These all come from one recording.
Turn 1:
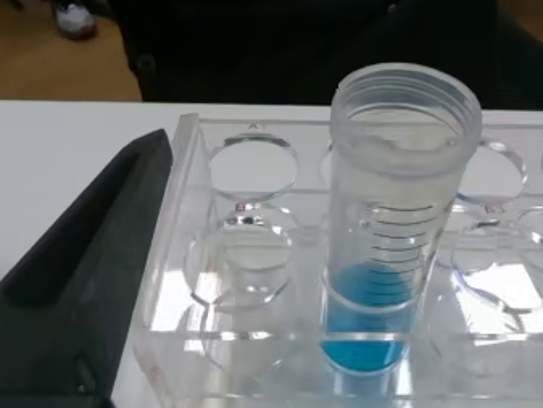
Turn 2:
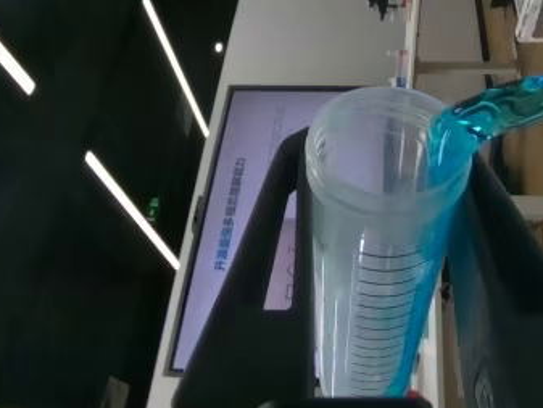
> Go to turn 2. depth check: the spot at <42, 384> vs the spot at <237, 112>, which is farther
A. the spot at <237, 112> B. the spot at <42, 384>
B
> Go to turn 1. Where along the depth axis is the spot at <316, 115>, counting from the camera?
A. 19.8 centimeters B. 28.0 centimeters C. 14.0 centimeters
B
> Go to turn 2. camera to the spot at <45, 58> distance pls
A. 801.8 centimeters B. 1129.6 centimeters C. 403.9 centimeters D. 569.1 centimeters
C
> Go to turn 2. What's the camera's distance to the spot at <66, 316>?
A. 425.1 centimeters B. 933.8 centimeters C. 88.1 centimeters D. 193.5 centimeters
A
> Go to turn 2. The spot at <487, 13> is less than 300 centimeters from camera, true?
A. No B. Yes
A
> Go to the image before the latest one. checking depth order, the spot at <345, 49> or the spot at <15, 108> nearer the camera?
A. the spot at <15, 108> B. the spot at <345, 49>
A
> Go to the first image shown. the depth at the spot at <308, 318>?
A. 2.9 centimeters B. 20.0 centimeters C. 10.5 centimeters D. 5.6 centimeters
B
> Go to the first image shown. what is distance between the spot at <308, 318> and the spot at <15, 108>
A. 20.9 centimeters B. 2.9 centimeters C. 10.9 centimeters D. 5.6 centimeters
A
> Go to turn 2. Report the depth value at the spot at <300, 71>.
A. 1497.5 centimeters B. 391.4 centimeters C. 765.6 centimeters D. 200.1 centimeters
B
